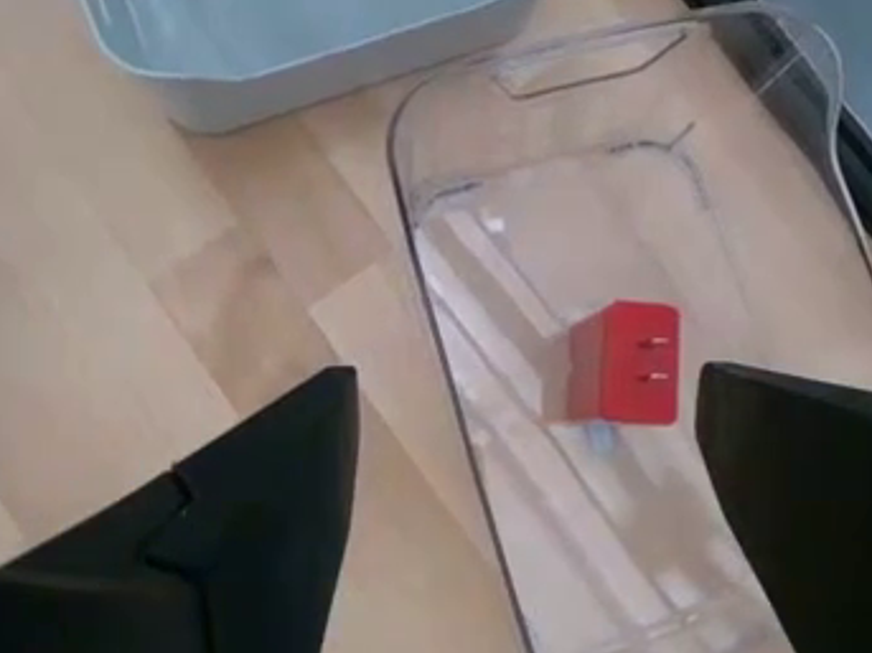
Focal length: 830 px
(1) Work out how far the red block at <621, 362> is from the camera's viewpoint.
Solution: 31.4cm.
(2) What lateral correction lines the TCP up with the red block at <621, 362>?
Solution: Right by 4.9cm.
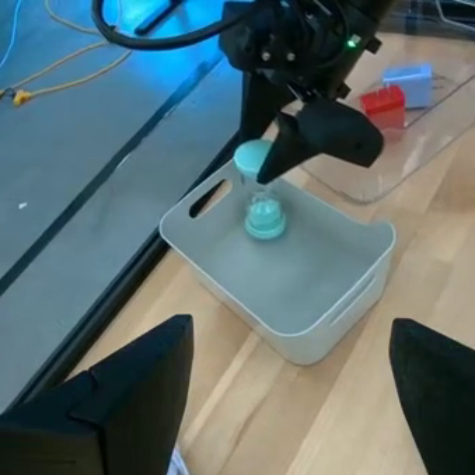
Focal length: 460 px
(3) Work out how far the mint-green hourglass at <262, 210> is from the camera's viewpoint.
Solution: 47.7cm.
